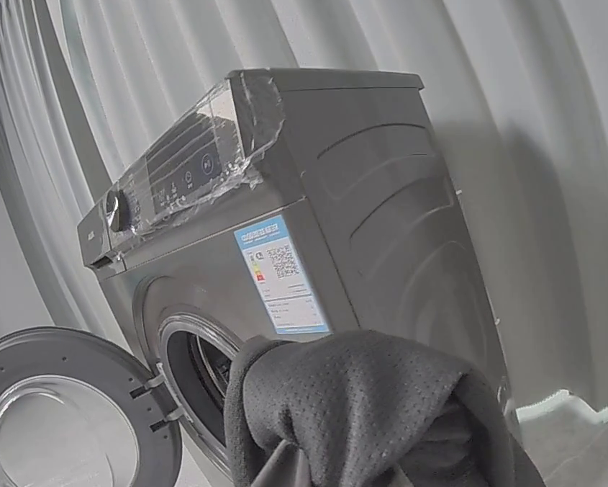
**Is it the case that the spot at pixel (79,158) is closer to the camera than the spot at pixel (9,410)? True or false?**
false

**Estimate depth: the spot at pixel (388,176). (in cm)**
42.6

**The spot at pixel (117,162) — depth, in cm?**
149.0

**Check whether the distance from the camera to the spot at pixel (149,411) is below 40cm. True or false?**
false

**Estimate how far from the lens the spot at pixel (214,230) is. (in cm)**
36.9

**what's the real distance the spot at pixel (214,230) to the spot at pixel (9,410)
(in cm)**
59.5

